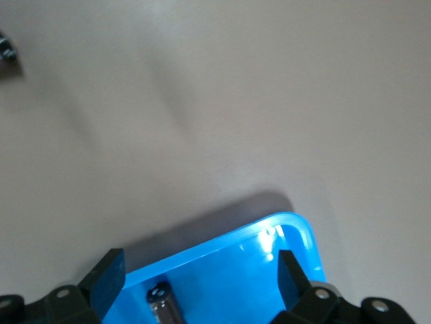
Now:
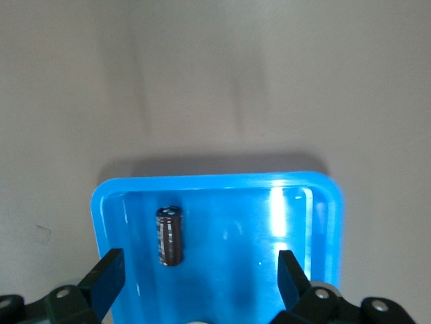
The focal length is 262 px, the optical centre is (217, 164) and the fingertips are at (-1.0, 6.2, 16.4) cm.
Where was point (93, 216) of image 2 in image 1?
out of view
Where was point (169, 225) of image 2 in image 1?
[164, 306]
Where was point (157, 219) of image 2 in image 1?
[150, 305]
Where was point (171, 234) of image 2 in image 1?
[169, 313]
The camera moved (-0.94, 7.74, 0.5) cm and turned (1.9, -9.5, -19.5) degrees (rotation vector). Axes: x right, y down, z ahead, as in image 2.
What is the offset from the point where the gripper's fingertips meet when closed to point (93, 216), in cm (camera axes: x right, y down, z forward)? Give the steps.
Match in image 1: out of view, so can't triangulate
Estimated depth ≈ 28.3 cm
Right of the camera = (x − centre x) × depth ÷ focal length = (93 − 217) × 28.3 ÷ 262 = -13.4 cm
Down from the camera = (y − centre y) × depth ÷ focal length = (216 − 164) × 28.3 ÷ 262 = 5.6 cm
From the fingertips = (right, down, depth) − fingertips = (-13.4, 5.6, 28.3) − (-1.0, 6.2, 16.4) = (-12.4, -0.6, 11.9) cm
Would closing now pinch that exact spot? no
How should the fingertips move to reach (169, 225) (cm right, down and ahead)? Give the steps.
Match in image 1: (164, 306)
Lens distortion: small
Corrected for the turn = (164, 306) rotated by (-1.9, 9.5, 19.5) degrees = (162, 294)
Shift in y = 294 − 225 = 69 px
Pixels from centre = 294 − 164 = 130 px
Depth = (focal length × move down − pixels from centre × move ahead) ÷ shift = (262 × 7.74 − 130 × 0.5) ÷ 69 = (2027.88 − 65) ÷ 69 = 1962.88 ÷ 69 = 28.4 cm
Right of the camera = (x − centre x) × depth ÷ focal length = (169 − 217) × 28.4 ÷ 262 = -5.2 cm
Down from the camera = (y − centre y) × depth ÷ focal length = (225 − 164) × 28.4 ÷ 262 = 6.6 cm
From the fingertips = (right, down, depth) − fingertips = (-5.2, 6.6, 28.4) − (-1.0, 6.2, 16.4) = (-4.2, 0.4, 12.0) cm
Would closing now pinch that exact spot? no
